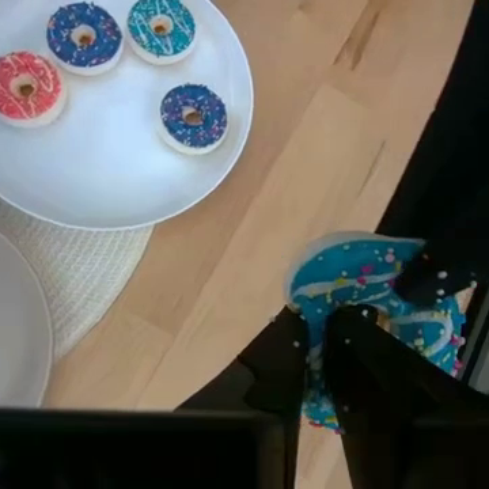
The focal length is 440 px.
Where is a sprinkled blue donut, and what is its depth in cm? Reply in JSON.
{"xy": [98, 55], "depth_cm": 29.4}
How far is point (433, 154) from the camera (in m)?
0.09
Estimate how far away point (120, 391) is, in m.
0.28
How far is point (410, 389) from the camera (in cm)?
6.5
